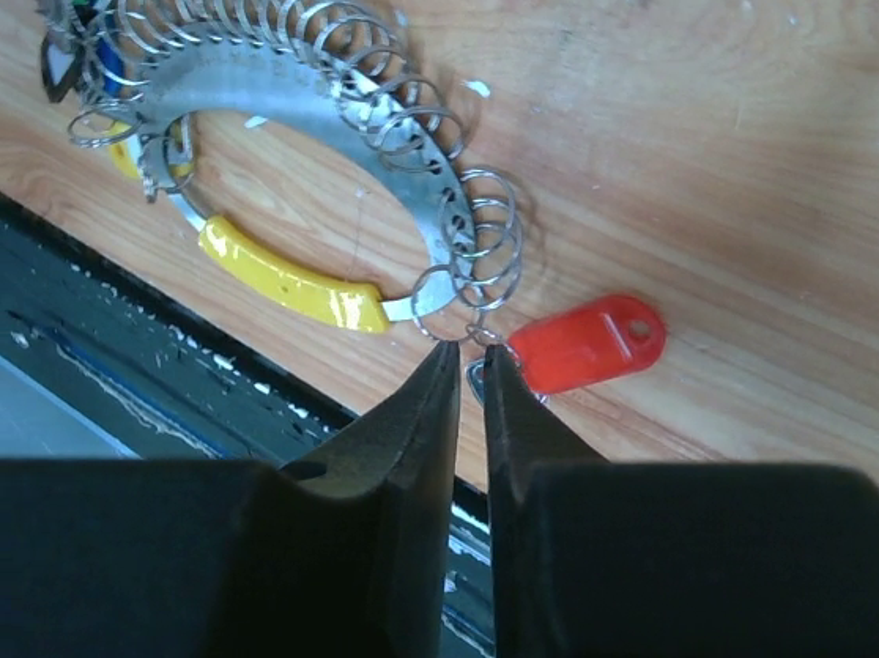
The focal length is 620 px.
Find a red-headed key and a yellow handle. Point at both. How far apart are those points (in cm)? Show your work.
Red-headed key: pixel (613, 337), depth ≈ 15.8 cm
Yellow handle: pixel (330, 299), depth ≈ 20.3 cm
Difference in the image plane ≈ 8.6 cm
Depth difference = 20.3 - 15.8 = 4.5 cm
Straight-line distance = √(difference in the image plane² + depth difference²) = √(8.6² + 4.5²) = 9.7 cm
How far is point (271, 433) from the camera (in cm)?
27.4
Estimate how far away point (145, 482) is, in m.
0.03
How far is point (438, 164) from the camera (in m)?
0.16
